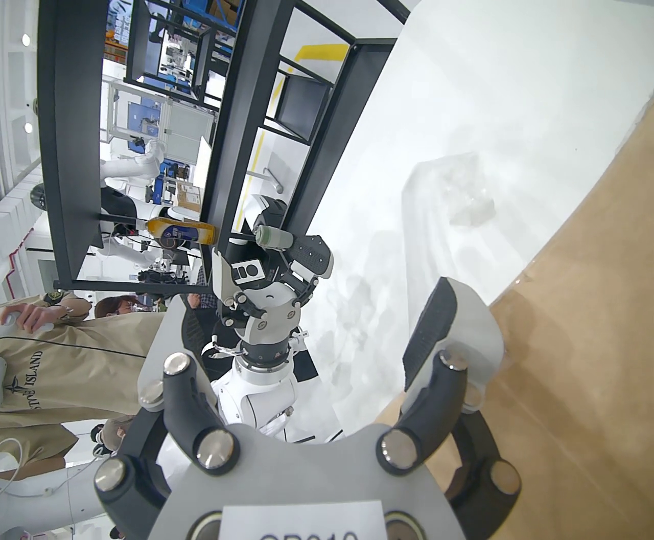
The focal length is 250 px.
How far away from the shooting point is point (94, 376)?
0.673 metres

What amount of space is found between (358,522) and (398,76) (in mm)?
488

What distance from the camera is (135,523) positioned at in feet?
0.179

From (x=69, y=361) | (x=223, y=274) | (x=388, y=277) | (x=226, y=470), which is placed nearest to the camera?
(x=226, y=470)

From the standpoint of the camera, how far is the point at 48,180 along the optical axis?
16.29 inches

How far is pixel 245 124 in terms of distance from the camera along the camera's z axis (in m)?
0.487

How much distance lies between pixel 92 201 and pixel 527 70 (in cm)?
94.6

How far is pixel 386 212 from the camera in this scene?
1.239ft

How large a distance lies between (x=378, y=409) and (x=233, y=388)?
0.694 feet

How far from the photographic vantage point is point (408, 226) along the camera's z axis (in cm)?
34.1

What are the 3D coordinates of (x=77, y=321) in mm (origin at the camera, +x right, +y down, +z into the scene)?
(-744, 140, 740)

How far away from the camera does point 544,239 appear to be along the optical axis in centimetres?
21.3

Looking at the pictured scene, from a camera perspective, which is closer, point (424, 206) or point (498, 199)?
point (498, 199)

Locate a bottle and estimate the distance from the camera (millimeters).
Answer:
[179,232], 693 millimeters

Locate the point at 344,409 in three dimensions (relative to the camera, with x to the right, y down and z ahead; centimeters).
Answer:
(4.4, 22.7, 41.9)

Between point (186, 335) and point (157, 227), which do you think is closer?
point (186, 335)

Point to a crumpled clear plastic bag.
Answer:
(449, 204)

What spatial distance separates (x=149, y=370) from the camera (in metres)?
0.084

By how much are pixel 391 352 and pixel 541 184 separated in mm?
264
